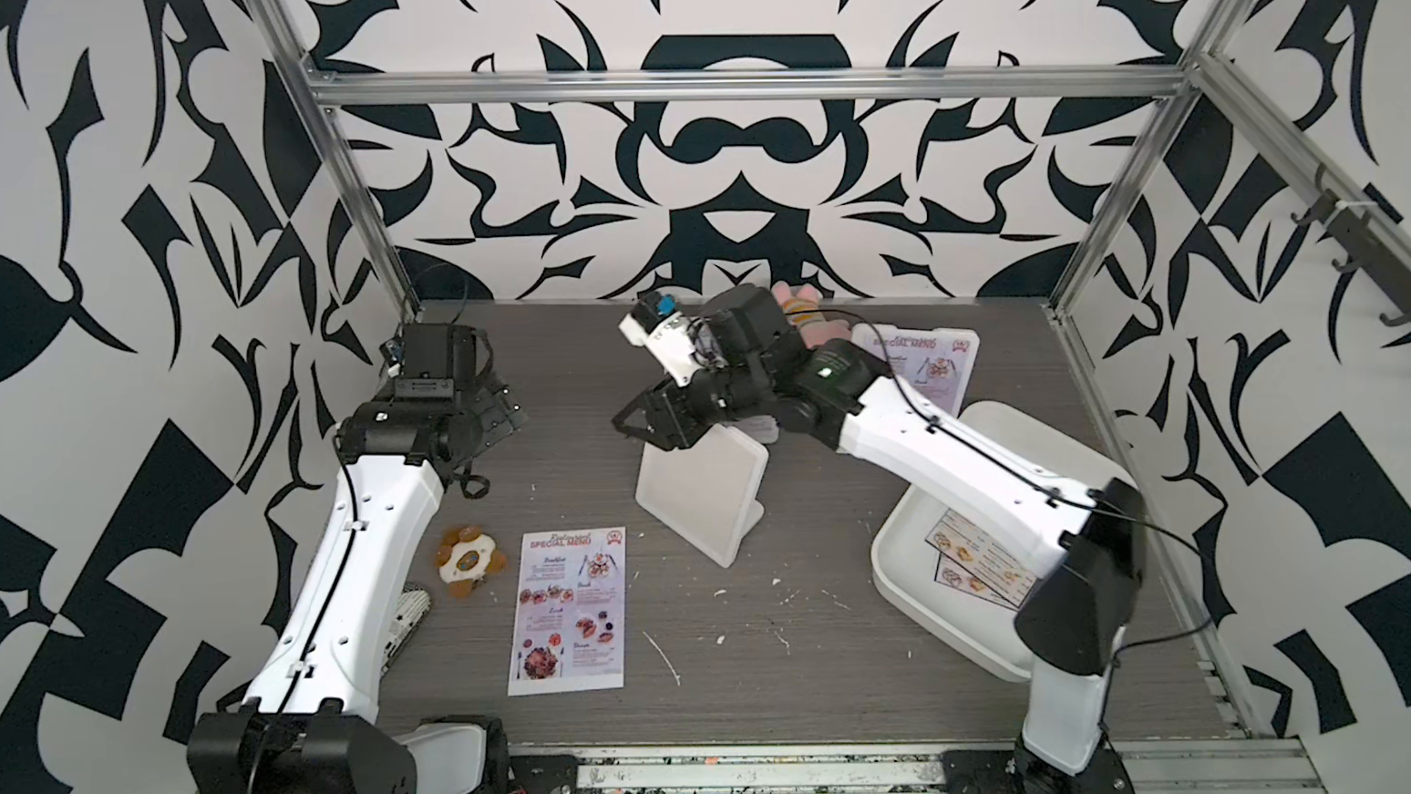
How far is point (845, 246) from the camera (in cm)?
119.2
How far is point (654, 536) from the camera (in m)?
0.951
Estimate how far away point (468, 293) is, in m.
1.251
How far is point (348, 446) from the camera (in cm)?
51.5
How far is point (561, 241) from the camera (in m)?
1.181
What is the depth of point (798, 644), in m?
0.857
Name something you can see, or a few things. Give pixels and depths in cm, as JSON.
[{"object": "pink special menu sheet", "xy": [568, 634], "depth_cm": 86.8}, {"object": "brown white plush toy", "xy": [467, 555], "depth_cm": 89.8}]
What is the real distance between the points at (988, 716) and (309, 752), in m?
0.728
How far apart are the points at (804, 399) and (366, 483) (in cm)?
33.3
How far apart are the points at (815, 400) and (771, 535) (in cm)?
45.1
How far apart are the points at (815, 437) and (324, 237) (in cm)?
84.7
